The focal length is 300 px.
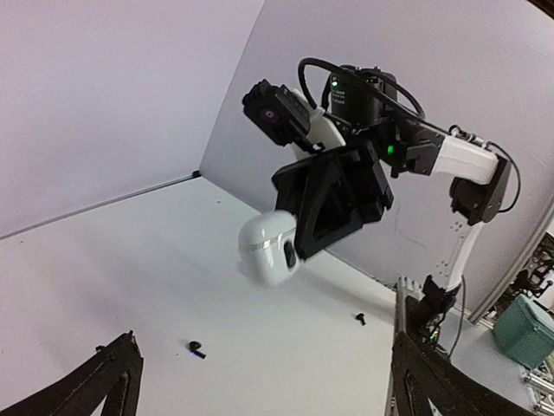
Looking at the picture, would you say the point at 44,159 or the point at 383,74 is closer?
the point at 383,74

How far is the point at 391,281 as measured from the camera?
2.780ft

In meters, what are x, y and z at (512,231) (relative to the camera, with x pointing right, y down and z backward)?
(0.724, 0.086, -0.664)

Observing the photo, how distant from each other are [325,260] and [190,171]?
51.5 cm

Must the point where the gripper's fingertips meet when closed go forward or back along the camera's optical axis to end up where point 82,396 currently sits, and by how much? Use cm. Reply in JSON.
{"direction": "back", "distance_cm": 3.7}

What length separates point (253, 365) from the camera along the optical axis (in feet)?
1.34

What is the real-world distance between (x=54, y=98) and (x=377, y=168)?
1.628ft

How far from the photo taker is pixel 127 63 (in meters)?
0.49

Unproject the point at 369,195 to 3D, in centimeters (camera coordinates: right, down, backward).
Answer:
(8.3, -0.6, -23.3)

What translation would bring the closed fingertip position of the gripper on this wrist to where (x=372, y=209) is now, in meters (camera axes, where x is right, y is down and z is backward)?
(0.085, -0.048, -0.138)

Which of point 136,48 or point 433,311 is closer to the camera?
point 136,48

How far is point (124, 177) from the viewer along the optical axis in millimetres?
659

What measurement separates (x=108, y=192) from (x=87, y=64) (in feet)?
1.05

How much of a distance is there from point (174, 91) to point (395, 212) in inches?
26.77

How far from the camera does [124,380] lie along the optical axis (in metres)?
0.08

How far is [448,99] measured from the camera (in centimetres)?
65.2

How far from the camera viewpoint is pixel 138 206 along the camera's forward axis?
2.142 feet

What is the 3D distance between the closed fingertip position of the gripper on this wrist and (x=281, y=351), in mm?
413

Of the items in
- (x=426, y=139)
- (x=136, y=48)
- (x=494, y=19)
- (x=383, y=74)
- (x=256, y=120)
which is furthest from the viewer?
(x=494, y=19)

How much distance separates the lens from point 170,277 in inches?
19.92

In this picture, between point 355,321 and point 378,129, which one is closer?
point 378,129

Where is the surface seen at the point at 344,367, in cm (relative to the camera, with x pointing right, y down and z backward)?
(13.6, 29.8, -46.5)

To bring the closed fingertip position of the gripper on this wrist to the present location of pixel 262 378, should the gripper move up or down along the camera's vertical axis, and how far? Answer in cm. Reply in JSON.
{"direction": "down", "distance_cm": 21.2}

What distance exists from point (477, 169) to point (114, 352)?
47.4 centimetres

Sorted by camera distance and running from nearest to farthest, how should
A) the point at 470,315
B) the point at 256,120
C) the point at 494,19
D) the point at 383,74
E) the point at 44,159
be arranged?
the point at 256,120 < the point at 383,74 < the point at 44,159 < the point at 494,19 < the point at 470,315

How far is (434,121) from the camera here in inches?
26.92

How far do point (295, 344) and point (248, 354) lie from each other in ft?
0.32
